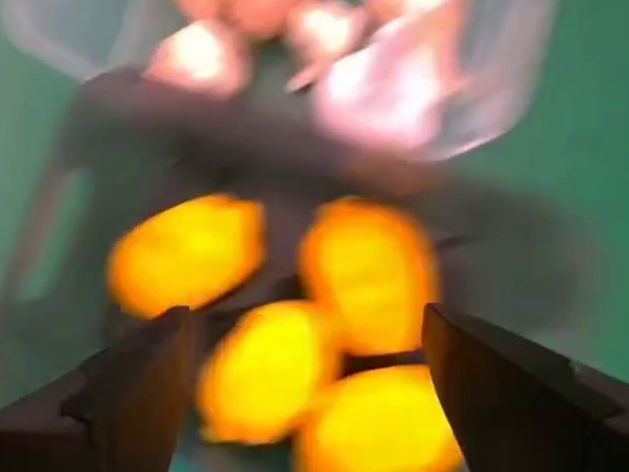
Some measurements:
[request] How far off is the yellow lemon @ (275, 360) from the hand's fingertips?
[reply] 3.9 in
